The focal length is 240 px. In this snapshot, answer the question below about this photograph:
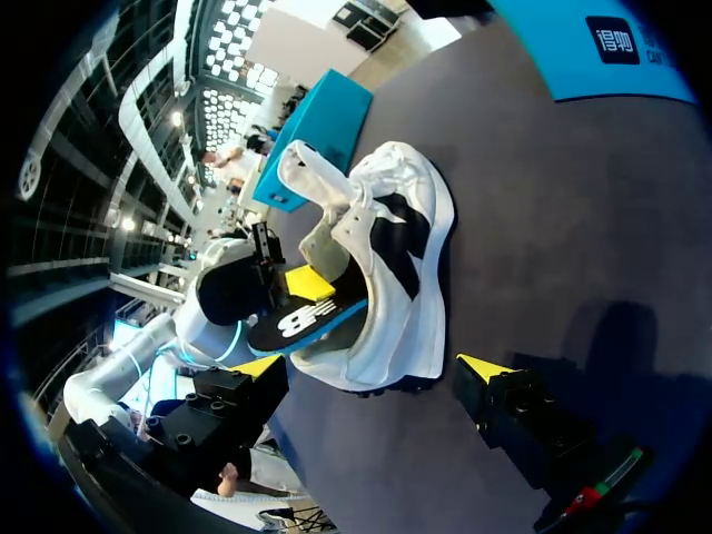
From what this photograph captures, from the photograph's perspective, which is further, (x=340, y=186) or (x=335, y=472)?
(x=335, y=472)

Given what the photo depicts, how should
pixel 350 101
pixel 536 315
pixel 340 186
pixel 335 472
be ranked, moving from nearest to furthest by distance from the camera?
pixel 536 315
pixel 340 186
pixel 335 472
pixel 350 101

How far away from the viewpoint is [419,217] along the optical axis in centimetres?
21.0

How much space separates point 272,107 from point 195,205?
4.013 metres

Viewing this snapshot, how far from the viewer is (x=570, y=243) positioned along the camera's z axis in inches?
5.20

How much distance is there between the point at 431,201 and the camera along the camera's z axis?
0.217m

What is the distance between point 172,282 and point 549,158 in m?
8.232

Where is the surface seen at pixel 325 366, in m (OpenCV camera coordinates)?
(-0.032, 0.065, 0.152)

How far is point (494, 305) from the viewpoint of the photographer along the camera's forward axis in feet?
0.576

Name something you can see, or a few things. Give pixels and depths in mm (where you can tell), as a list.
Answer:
- raised insole (306, 323)
- shoe (406, 268): 191 mm

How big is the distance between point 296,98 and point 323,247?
7.566 metres

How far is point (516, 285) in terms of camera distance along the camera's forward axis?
6.46 inches

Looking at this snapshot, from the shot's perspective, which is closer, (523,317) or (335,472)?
(523,317)

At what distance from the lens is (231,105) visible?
4.650m

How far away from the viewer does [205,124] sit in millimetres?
4788

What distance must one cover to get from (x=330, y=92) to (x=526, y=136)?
17.73 inches

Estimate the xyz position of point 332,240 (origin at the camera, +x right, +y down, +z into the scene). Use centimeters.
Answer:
(-3.6, -3.0, 21.2)

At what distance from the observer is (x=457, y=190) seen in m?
0.233
